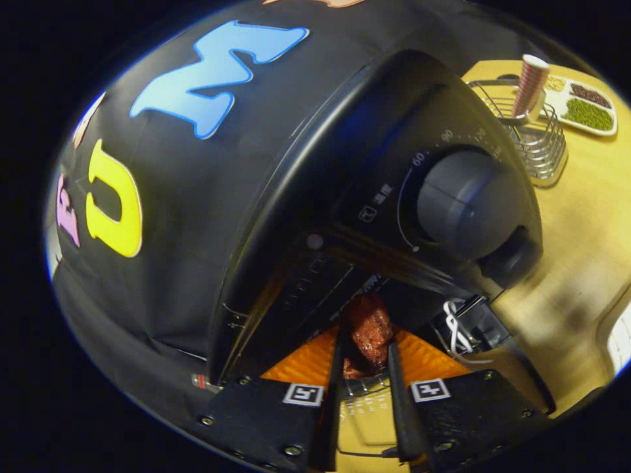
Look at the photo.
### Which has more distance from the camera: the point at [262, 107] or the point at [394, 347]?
The point at [262, 107]

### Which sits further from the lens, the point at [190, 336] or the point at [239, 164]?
The point at [190, 336]

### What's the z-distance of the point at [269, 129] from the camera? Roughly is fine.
About 330mm

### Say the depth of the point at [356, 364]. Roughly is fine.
About 100mm

